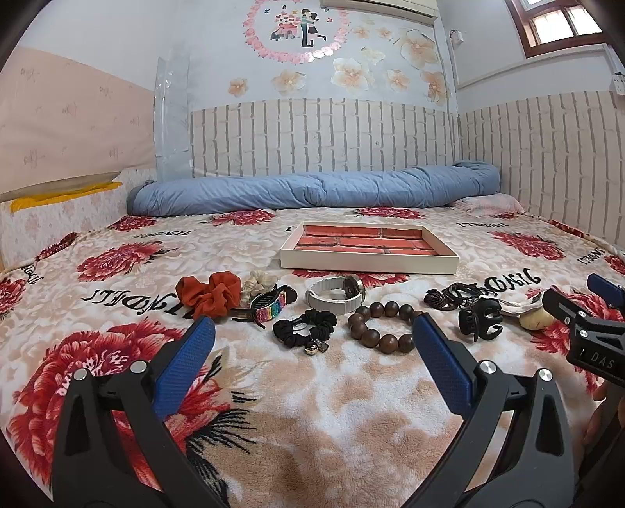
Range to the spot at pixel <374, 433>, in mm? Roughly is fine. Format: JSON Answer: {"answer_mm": 127}
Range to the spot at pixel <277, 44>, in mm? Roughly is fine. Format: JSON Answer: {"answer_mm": 1136}
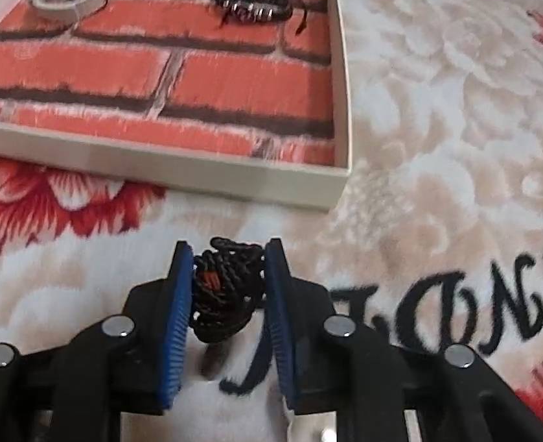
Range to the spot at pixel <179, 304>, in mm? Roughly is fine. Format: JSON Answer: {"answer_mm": 91}
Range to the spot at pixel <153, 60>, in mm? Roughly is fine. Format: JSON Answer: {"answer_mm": 276}
